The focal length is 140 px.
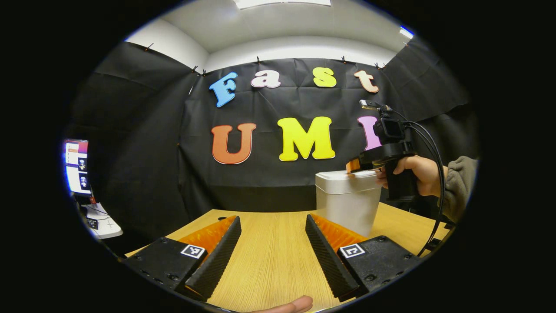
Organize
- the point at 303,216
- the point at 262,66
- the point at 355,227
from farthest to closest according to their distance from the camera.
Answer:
the point at 262,66 > the point at 303,216 > the point at 355,227

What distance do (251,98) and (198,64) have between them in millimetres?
869

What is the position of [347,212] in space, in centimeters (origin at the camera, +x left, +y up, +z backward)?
(-19.1, -16.0, -31.2)

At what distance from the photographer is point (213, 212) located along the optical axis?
2.147 feet

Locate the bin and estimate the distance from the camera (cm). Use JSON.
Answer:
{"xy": [347, 204], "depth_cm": 31.2}

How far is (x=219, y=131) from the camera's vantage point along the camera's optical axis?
0.791 m

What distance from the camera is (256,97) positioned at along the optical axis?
0.835 m

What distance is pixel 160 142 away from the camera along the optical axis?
623 mm

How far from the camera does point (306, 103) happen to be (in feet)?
2.730

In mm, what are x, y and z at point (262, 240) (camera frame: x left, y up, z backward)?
(49, -319, -409)

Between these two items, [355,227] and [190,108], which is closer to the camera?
[355,227]

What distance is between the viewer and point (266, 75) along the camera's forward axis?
861 millimetres

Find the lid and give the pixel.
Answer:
(342, 176)

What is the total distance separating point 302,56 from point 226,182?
4.405 ft

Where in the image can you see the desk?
(269,265)

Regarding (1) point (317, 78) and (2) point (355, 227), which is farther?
(1) point (317, 78)

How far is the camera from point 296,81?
857mm

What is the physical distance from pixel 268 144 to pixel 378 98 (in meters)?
0.907

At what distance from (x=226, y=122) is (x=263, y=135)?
0.850 ft

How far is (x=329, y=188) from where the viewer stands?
0.336 m
